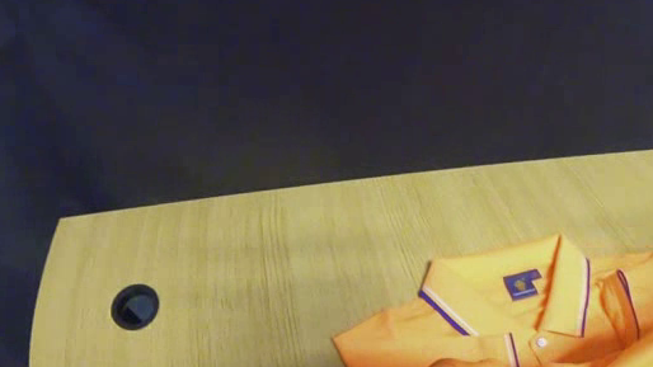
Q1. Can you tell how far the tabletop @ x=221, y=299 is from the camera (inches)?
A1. 14.5 in.

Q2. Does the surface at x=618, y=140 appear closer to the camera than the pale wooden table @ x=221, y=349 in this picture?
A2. No.

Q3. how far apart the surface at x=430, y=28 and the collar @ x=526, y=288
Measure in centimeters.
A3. 28.5 cm.

